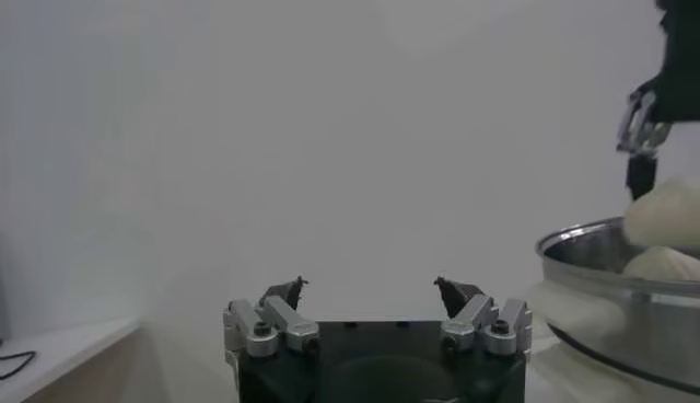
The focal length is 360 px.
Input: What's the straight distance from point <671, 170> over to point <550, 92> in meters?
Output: 0.245 meters
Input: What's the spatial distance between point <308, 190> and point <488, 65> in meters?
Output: 0.362 meters
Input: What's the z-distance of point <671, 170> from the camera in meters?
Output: 0.602 meters
